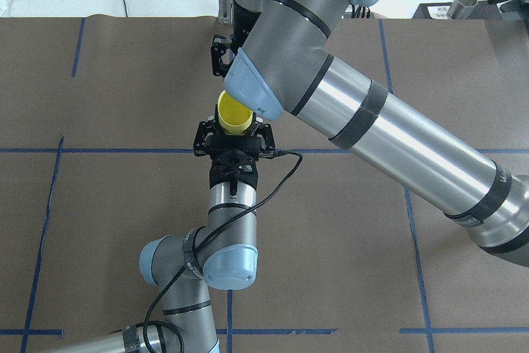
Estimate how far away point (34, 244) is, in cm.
81.7
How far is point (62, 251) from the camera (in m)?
0.811
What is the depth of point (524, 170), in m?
0.888
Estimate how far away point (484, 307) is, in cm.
78.2
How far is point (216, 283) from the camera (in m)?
0.541
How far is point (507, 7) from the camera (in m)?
1.178
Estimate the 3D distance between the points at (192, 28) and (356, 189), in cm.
60.7
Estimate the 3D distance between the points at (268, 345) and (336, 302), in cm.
16.5
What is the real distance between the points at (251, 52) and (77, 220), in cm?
60.4
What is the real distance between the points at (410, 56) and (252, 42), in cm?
76.5
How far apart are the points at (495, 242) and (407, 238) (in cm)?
41.5
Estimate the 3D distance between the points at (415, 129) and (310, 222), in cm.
46.0
